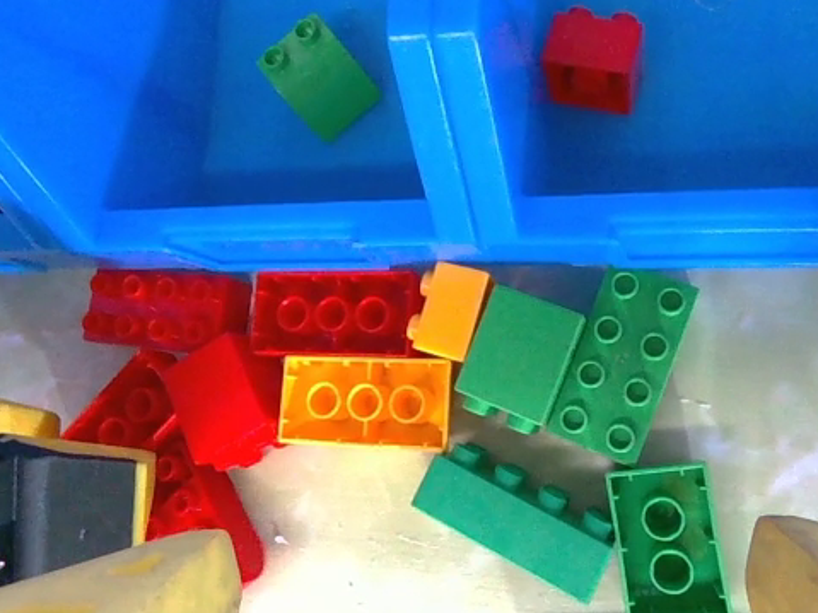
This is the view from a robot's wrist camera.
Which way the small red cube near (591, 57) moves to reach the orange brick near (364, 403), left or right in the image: left.
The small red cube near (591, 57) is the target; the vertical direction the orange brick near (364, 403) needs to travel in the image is up.
